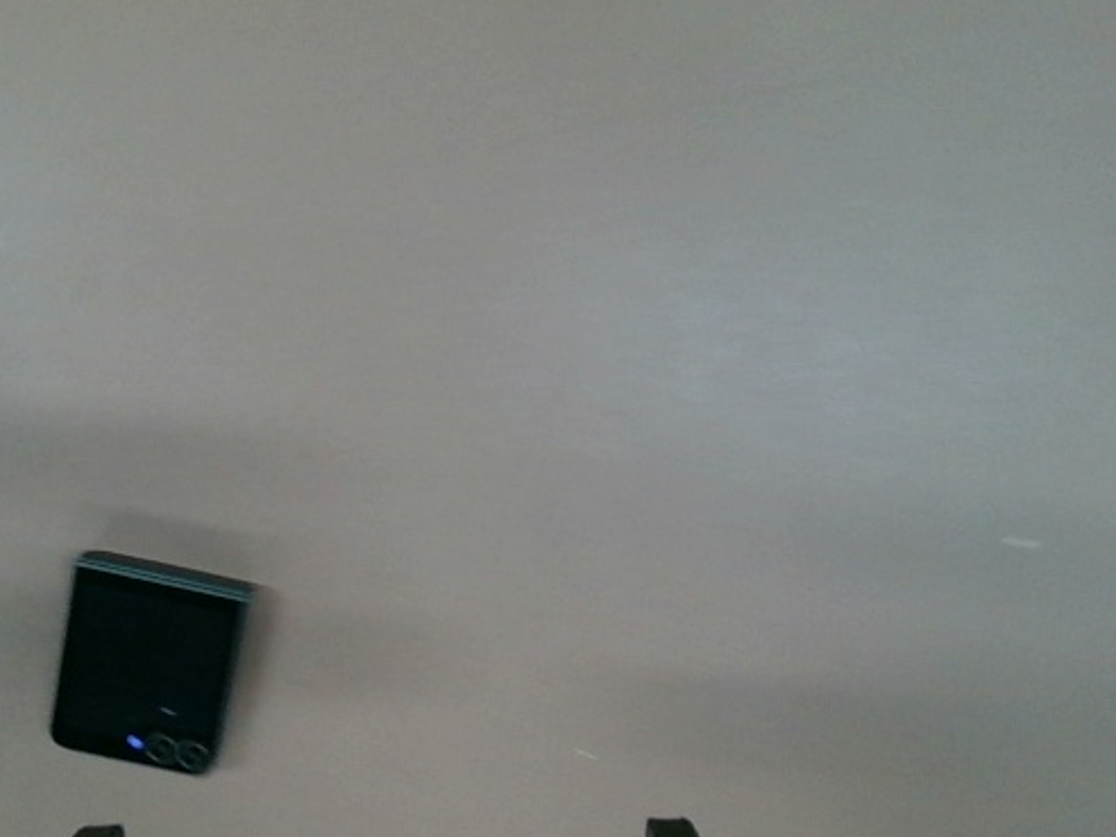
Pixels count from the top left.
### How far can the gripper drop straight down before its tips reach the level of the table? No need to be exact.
21 cm

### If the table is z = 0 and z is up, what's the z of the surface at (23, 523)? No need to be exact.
0 cm

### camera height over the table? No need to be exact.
36 cm

